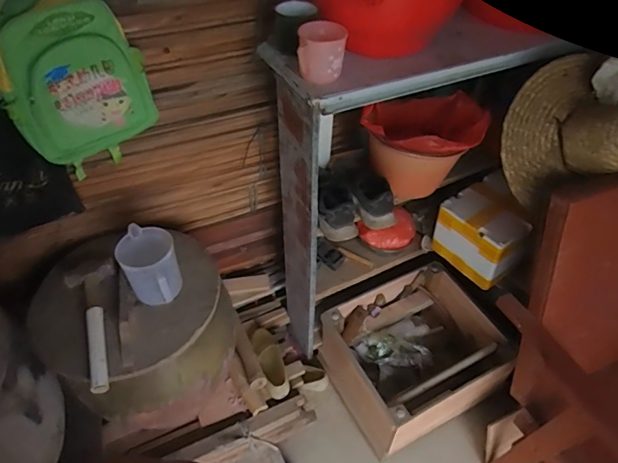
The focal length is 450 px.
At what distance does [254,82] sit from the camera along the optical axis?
1.108 meters

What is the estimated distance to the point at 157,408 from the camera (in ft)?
3.353

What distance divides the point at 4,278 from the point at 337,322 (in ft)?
2.969

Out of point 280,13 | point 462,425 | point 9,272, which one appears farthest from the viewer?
point 462,425

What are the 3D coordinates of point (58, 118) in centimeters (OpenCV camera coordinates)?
(-49.6, -22.3, 88.5)

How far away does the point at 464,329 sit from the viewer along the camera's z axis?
4.852ft

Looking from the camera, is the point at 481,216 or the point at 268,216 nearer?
the point at 481,216

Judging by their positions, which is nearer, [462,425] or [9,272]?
[9,272]

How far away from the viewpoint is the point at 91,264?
105.2 centimetres

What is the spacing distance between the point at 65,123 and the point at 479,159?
1043mm

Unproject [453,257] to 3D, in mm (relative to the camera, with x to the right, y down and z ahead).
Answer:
(415, 74, 1280)

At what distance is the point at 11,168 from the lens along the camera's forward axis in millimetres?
888

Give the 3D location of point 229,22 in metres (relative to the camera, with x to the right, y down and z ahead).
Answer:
(-0.180, -0.474, 1.015)

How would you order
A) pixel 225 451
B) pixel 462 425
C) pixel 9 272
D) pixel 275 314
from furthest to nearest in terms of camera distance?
pixel 275 314, pixel 462 425, pixel 225 451, pixel 9 272

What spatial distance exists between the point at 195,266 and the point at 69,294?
0.292 metres

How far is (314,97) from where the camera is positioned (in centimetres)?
88.0

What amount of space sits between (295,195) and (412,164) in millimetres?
295

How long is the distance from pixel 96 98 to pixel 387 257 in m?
0.885

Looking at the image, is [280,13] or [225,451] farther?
[225,451]

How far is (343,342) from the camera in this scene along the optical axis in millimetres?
1433

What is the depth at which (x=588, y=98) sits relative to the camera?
0.925m

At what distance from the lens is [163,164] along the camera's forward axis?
1135 millimetres

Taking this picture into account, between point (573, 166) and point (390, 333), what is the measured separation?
2.505ft
